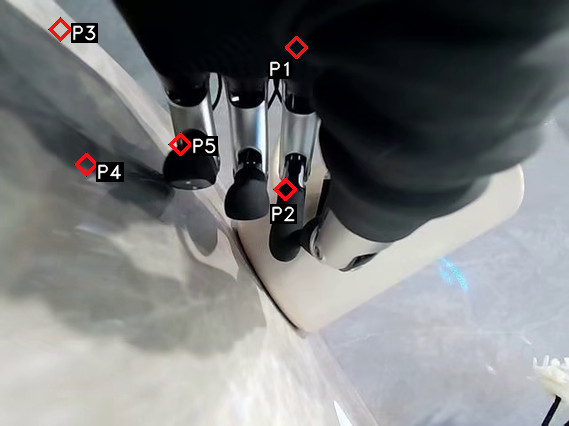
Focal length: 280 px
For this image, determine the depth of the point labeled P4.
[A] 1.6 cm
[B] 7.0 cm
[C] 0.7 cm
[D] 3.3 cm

[B] 7.0 cm

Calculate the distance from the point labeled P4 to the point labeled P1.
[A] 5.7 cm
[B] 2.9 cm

[A] 5.7 cm

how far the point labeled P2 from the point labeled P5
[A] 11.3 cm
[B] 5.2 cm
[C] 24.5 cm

[B] 5.2 cm

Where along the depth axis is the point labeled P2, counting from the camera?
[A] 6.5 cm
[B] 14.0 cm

[B] 14.0 cm

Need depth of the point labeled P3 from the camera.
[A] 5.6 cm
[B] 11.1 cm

[B] 11.1 cm

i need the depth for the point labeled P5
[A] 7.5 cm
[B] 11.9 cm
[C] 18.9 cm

[B] 11.9 cm

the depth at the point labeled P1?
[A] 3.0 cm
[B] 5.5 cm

[B] 5.5 cm

